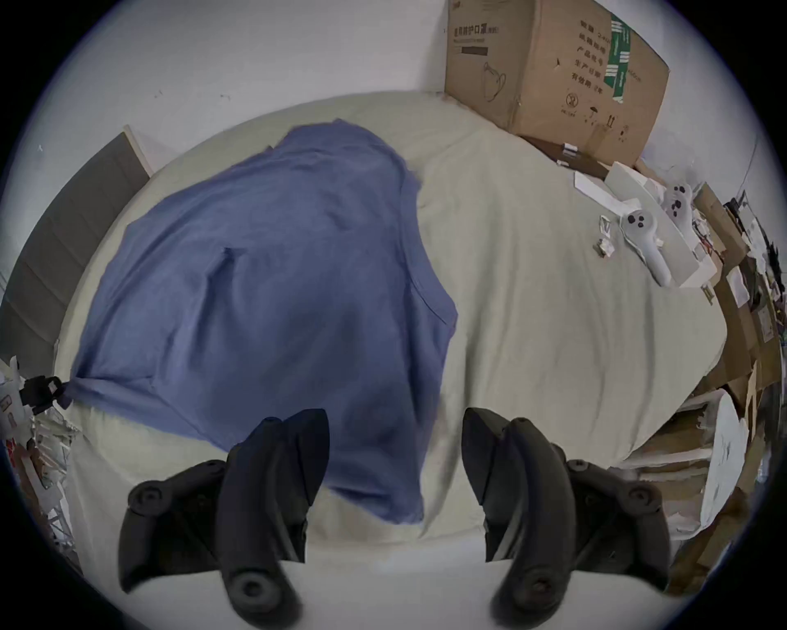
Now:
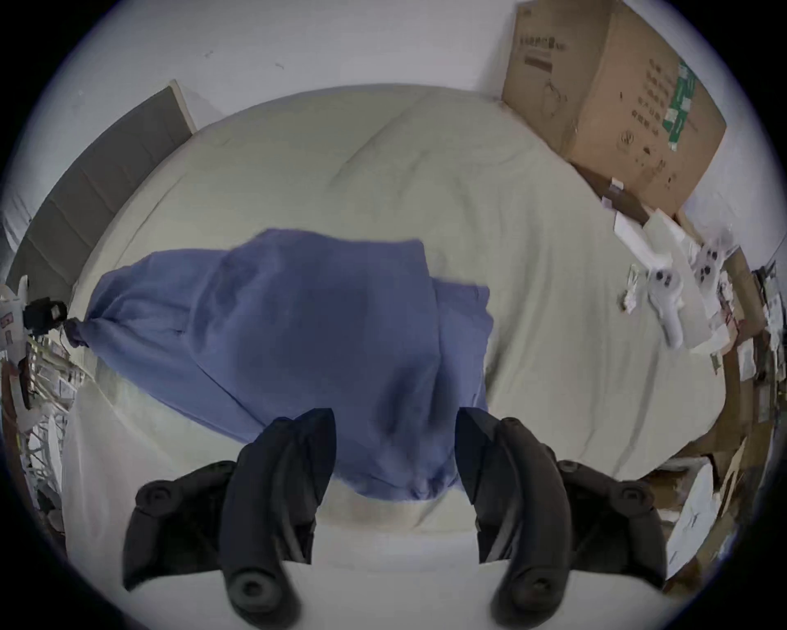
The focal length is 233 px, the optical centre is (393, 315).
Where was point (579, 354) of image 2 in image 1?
[566, 306]
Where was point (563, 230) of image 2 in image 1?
[523, 194]
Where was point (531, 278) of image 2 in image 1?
[498, 242]
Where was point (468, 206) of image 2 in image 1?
[422, 189]
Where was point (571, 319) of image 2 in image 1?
[549, 273]
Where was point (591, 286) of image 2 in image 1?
[562, 240]
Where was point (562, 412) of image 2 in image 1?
[564, 368]
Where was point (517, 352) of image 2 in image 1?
[500, 315]
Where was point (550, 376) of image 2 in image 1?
[541, 333]
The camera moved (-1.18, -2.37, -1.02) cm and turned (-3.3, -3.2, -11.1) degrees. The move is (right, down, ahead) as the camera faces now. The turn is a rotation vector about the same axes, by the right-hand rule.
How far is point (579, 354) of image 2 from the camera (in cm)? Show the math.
Match in image 1: (566, 306)
Lens distortion: too large to triangulate
Estimated depth ≈ 17.3 cm
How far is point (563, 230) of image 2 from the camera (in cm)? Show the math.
Match in image 1: (523, 194)
Lens distortion: too large to triangulate
Estimated depth ≈ 24.1 cm
